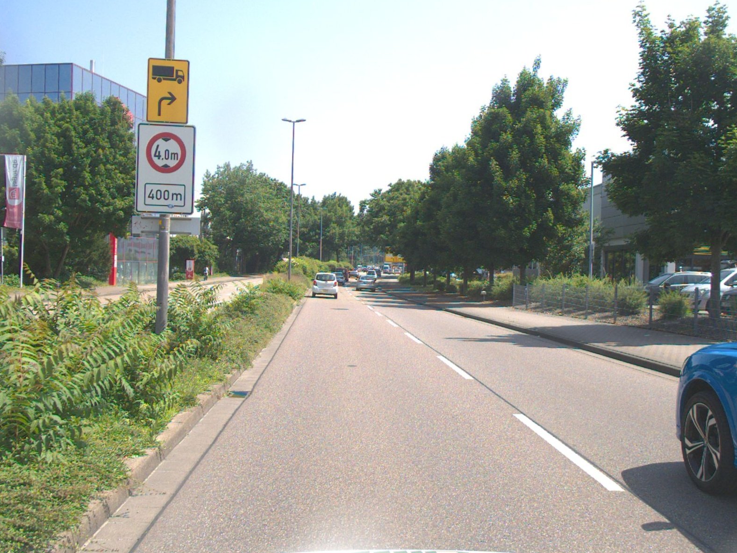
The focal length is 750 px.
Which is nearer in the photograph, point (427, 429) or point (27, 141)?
point (427, 429)

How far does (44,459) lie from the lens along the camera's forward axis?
4.24 metres

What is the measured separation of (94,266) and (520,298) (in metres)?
37.4

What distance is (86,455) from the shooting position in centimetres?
485

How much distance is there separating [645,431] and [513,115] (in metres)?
32.9

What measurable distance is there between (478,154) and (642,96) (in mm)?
19735

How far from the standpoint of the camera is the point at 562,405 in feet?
30.1

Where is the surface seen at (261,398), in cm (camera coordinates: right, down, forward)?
(-131, 143, 932)

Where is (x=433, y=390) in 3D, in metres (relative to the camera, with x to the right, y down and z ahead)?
(0.88, 1.47, 10.21)

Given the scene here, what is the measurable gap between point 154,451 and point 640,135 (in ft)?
56.5

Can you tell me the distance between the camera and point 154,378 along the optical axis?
6.62 m

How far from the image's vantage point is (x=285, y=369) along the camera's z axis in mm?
12075

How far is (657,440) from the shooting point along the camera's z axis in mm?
7219

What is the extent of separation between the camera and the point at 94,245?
173 feet

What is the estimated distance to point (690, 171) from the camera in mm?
18299

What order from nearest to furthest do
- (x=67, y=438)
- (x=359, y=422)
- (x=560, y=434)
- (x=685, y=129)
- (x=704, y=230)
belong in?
(x=67, y=438), (x=560, y=434), (x=359, y=422), (x=685, y=129), (x=704, y=230)

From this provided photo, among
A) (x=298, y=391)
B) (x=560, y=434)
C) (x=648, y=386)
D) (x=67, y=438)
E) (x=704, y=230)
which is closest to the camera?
(x=67, y=438)

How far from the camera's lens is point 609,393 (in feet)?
33.2

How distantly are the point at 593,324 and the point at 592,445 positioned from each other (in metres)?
16.3

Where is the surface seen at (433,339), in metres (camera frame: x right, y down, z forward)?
(1.61, 1.47, 18.49)

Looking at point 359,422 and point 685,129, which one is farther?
point 685,129

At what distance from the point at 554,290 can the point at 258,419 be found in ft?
82.4

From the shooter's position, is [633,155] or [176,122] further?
[633,155]
